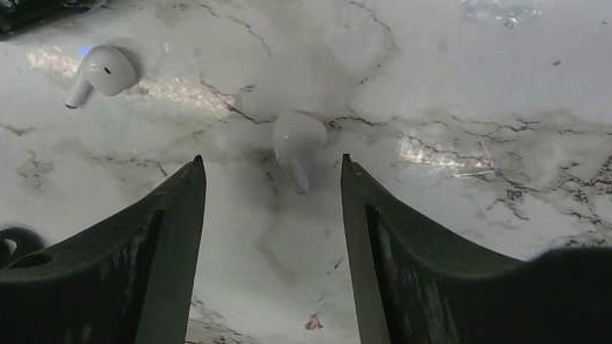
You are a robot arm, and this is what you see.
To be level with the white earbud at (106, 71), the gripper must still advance 3.2cm.
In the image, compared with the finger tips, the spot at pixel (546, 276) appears lower.
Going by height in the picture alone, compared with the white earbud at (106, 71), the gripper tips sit lower.
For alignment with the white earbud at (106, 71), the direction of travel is left.
